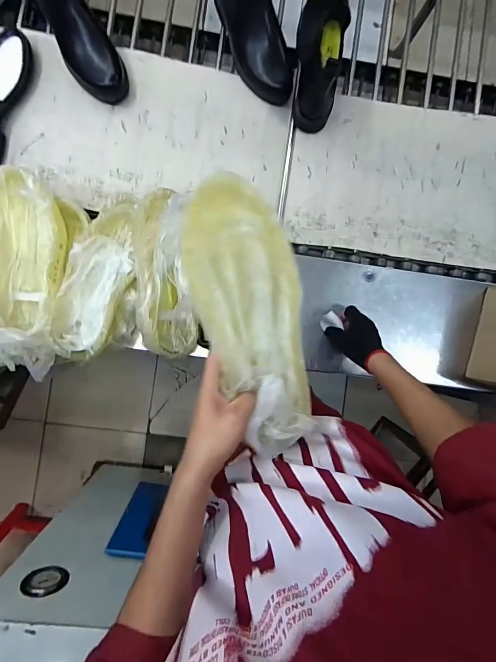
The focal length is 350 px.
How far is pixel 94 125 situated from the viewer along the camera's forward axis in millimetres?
697

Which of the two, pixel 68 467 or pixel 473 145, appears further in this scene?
pixel 68 467

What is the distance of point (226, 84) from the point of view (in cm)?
72.3

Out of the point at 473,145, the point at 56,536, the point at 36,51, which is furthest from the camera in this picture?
the point at 56,536

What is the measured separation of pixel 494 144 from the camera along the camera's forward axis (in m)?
0.784

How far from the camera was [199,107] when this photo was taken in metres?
0.719

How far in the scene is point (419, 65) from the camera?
758 millimetres

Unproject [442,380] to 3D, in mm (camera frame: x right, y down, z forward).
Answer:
(419, 105, 755)

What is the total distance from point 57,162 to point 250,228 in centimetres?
54.5

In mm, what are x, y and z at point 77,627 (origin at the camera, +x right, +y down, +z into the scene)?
(-313, 542, 665)

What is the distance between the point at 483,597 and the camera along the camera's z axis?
210 millimetres

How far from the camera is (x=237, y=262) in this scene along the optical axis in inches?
15.22

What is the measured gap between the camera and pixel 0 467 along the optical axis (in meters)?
1.541

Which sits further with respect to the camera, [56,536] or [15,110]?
[56,536]

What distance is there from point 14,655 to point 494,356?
1.020 meters

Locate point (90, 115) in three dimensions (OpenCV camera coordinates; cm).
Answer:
(-31.6, -43.3, 69.7)

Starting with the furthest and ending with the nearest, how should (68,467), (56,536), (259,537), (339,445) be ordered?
(68,467) > (56,536) > (339,445) > (259,537)

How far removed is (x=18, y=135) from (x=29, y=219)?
217mm

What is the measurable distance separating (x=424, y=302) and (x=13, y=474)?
176.4 centimetres

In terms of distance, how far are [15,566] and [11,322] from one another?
0.517 meters

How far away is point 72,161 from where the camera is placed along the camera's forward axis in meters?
0.697

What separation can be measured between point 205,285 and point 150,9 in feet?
2.399

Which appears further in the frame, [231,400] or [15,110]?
[15,110]
